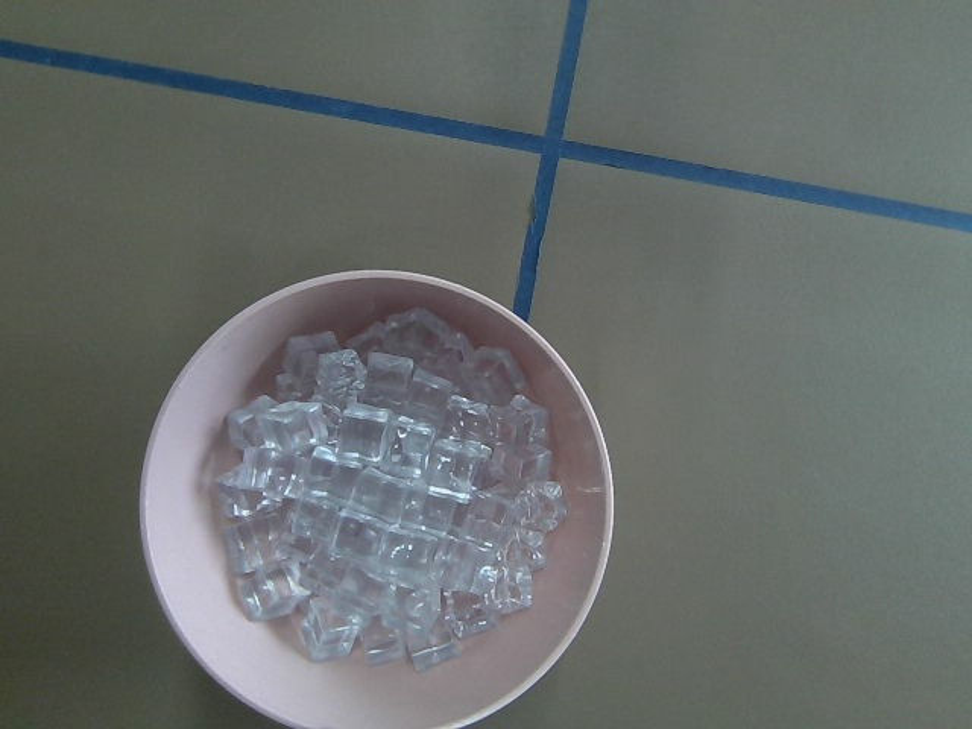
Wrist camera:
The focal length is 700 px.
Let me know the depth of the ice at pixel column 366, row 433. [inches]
About 13.2 inches

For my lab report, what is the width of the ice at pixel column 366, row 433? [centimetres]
About 2.5 centimetres

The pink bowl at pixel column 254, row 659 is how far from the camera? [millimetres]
About 325 millimetres

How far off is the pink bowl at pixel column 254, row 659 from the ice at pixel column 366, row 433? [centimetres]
About 11.6 centimetres

